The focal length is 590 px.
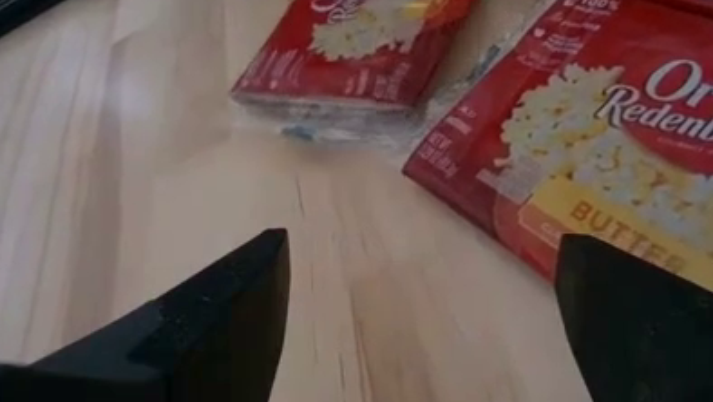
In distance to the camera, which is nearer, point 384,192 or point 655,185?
point 655,185

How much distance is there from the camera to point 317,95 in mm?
262

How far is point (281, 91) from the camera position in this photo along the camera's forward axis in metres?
0.28

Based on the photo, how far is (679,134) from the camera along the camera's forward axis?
169 millimetres

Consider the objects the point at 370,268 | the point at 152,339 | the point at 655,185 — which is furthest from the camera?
the point at 370,268

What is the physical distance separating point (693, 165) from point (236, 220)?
17.6 cm

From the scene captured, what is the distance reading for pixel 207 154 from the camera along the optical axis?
0.29 metres

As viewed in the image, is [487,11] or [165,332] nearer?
[165,332]

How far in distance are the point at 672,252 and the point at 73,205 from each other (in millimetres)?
287

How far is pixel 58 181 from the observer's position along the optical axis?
338mm

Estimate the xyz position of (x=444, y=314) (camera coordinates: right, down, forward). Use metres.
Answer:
(0.028, 0.036, 0.189)

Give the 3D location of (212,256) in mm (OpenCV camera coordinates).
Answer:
(-60, 23, 251)

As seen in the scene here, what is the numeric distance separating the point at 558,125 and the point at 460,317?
71 mm

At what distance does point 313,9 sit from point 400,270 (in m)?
0.16

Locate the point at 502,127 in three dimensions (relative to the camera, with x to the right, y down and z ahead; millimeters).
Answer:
(51, -26, 203)

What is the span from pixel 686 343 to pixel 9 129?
0.44 m

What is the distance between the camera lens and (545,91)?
20.1 cm

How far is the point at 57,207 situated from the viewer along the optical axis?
0.33 m

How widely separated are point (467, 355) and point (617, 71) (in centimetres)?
10.6

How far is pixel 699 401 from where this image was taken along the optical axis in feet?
0.22

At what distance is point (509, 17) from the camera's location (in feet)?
0.81

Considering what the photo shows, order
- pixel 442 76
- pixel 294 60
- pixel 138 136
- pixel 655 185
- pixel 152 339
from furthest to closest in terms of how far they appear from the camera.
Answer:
pixel 138 136 > pixel 294 60 > pixel 442 76 > pixel 655 185 > pixel 152 339

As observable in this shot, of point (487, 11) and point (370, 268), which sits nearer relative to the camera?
point (370, 268)
